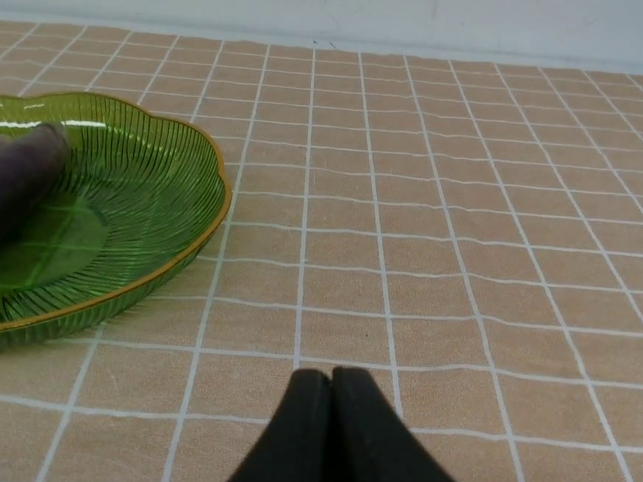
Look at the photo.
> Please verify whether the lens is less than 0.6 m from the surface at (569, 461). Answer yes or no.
yes
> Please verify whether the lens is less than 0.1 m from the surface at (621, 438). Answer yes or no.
no
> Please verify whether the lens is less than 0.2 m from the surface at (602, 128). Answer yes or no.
no
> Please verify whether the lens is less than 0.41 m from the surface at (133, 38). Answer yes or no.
no
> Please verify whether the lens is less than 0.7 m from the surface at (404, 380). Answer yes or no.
yes
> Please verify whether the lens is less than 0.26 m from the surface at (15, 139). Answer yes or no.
no
